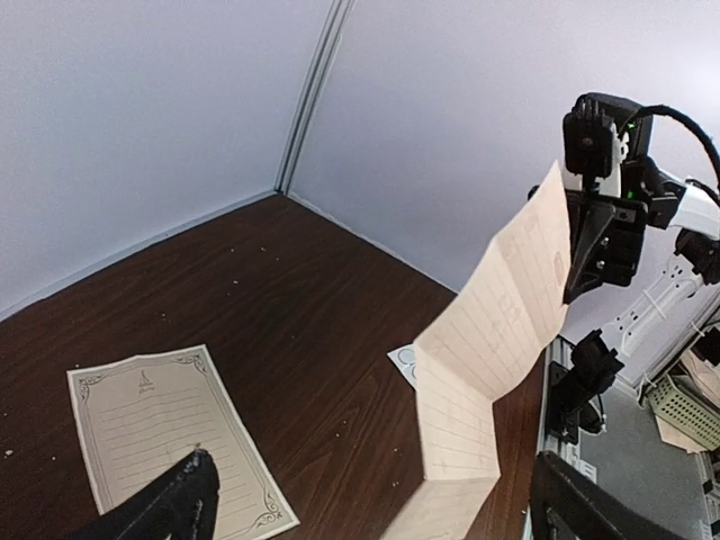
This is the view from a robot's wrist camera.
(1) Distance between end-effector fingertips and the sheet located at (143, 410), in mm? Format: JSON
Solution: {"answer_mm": 372}
